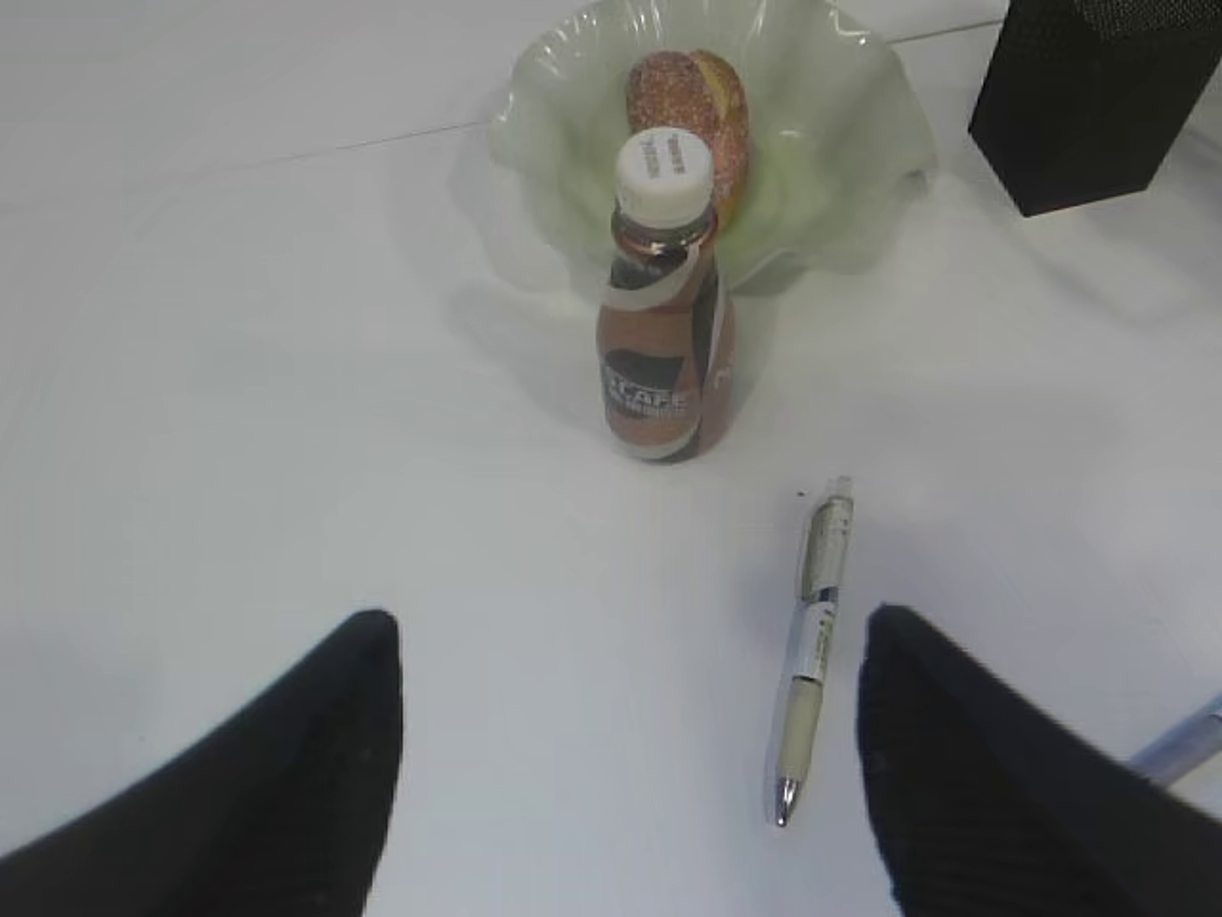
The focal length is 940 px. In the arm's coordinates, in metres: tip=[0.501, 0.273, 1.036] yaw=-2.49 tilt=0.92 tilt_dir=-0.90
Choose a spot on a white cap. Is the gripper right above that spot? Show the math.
White cap: pixel (663, 167)
Going straight down, the gripper lands at: (635, 891)
Offset right in the image ≈ 0.011 m
Offset up in the image ≈ 0.196 m
Image right, in the arm's axes = (cos(yaw), sin(yaw)) = (cos(-2.49), sin(-2.49)) = (-0.795, -0.606)
Image up, in the arm's axes = (-sin(yaw), cos(yaw)) = (0.606, -0.795)
Move = offset right * image right + offset up * image up = 0.011 * (-0.795, -0.606) + 0.196 * (0.606, -0.795) = (0.110, -0.162) m
Target = tip + move = (0.501, 0.273) + (0.110, -0.162) = (0.611, 0.111) m
Length of the move = sqrt(0.110^2 + (-0.162)^2) = 0.196 m
Lined up (within 0.02 m)? 0.196 >= 0.02, so no
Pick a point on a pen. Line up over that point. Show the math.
Pen: pixel (825, 545)
Going straight down, the gripper lands at: (635, 891)
Offset right in the image ≈ 0.081 m
Offset up in the image ≈ 0.132 m
Image right, in the arm's axes = (cos(yaw), sin(yaw)) = (cos(-2.49), sin(-2.49)) = (-0.795, -0.606)
Image up, in the arm's axes = (-sin(yaw), cos(yaw)) = (0.606, -0.795)
Move = offset right * image right + offset up * image up = 0.081 * (-0.795, -0.606) + 0.132 * (0.606, -0.795) = (0.016, -0.154) m
Target = tip + move = (0.501, 0.273) + (0.016, -0.154) = (0.517, 0.119) m
Length of the move = sqrt(0.016^2 + (-0.154)^2) = 0.155 m
Lined up before moving (within 0.02 m)? 0.155 >= 0.02, so no
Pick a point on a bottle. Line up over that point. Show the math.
Bottle: pixel (669, 314)
Going straight down, the gripper lands at: (635, 891)
Offset right in the image ≈ 0.014 m
Offset up in the image ≈ 0.179 m
Image right, in the arm's axes = (cos(yaw), sin(yaw)) = (cos(-2.49), sin(-2.49)) = (-0.795, -0.606)
Image up, in the arm's axes = (-sin(yaw), cos(yaw)) = (0.606, -0.795)
Move = offset right * image right + offset up * image up = 0.014 * (-0.795, -0.606) + 0.179 * (0.606, -0.795) = (0.097, -0.151) m
Target = tip + move = (0.501, 0.273) + (0.097, -0.151) = (0.598, 0.122) m
Length of the move = sqrt(0.097^2 + (-0.151)^2) = 0.179 m
Lined up before moving (within 0.02 m)? 0.179 >= 0.02, so no
